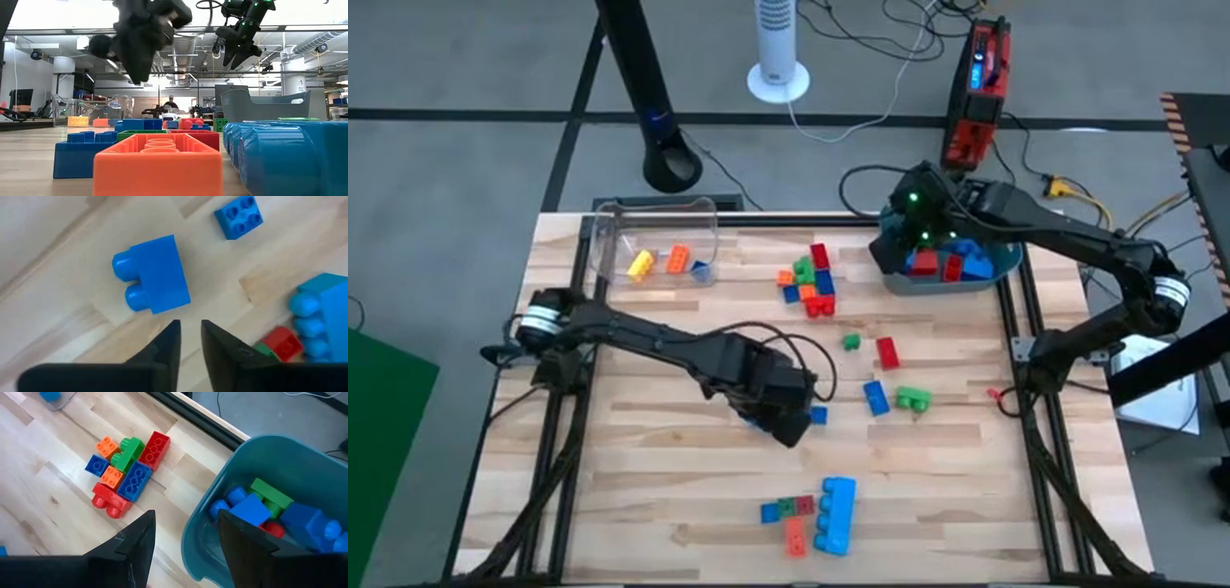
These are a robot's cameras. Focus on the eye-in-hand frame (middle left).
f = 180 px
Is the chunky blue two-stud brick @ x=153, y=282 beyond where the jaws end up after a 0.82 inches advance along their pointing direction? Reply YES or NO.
YES

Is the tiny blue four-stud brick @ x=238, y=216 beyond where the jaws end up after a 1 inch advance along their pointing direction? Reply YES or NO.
YES

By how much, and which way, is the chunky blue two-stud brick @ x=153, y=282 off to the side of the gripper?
1.1 inches left

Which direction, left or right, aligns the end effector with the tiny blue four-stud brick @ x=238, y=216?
right

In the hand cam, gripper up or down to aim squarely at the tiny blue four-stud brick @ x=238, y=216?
up

